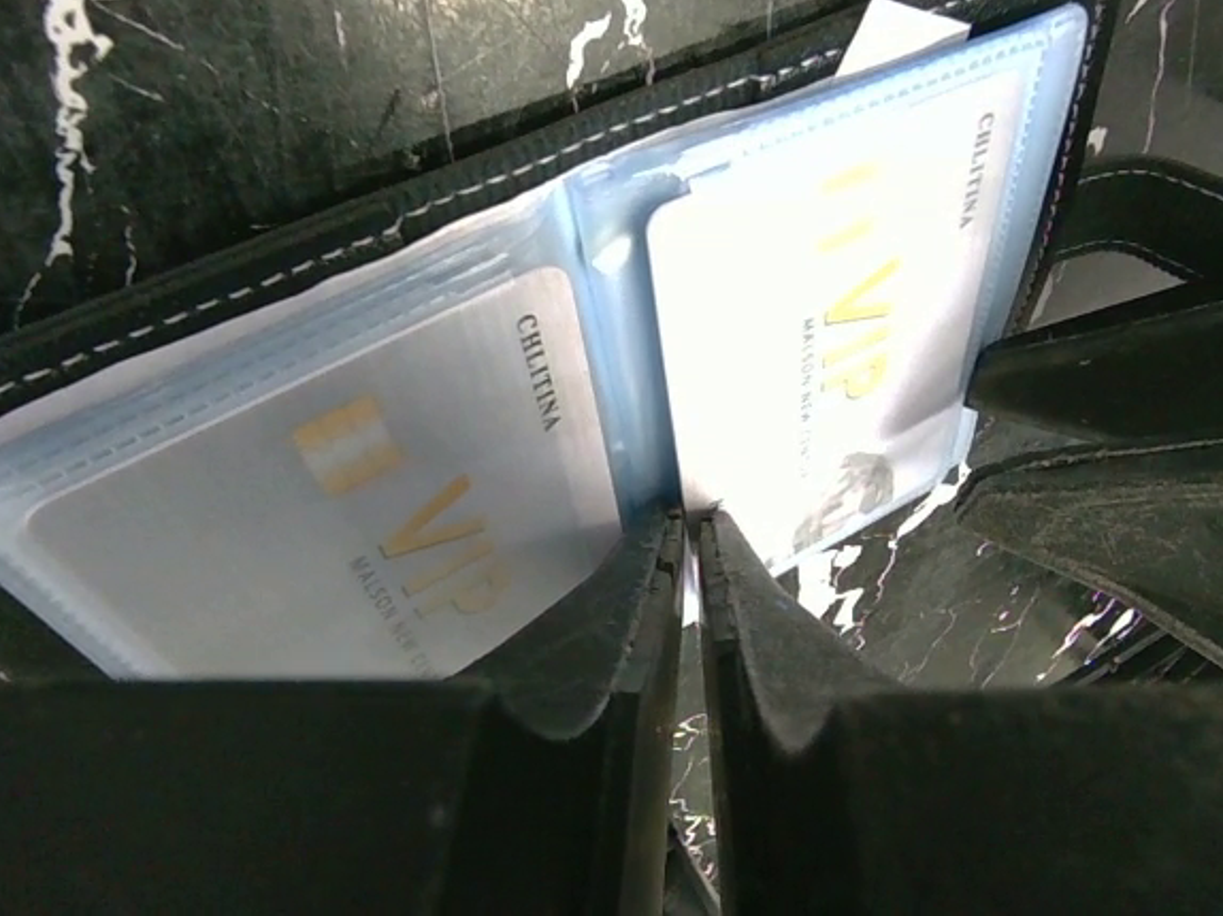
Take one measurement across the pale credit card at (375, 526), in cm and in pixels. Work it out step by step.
Actual size ≈ 5.9 cm
Opposite edges: (119, 648), (597, 421)
Apparent size = √((597 - 119)² + (648 - 421)²) = 529 px
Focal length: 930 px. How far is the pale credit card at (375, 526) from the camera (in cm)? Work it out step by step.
Depth = focal length × actual size / apparent size = 930 × 5.9 / 529 = 10.4 cm
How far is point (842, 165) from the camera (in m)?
0.114
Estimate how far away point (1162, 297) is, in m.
0.148
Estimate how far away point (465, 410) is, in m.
0.105
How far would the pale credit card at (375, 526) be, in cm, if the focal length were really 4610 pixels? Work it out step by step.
Depth = focal length × actual size / apparent size = 4610 × 5.9 / 529 = 51.4 cm
